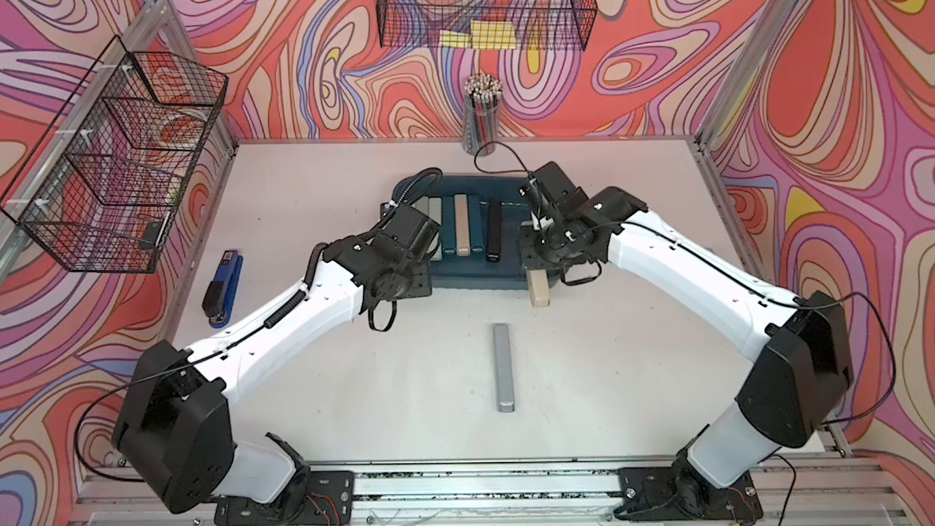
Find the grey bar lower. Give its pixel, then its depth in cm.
(504, 379), 84.3 cm
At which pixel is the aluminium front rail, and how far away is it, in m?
(408, 520), 0.739 m
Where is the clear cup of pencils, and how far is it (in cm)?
(482, 112), 109.3 cm
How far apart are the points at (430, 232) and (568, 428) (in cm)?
43.0
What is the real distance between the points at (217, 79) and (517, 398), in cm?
75.3
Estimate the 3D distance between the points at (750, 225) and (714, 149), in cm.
23.6
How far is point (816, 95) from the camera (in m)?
0.889
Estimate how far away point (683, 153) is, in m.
1.218
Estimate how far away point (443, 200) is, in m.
1.066
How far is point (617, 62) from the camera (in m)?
1.112
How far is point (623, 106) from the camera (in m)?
1.196
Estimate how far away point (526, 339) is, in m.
0.903
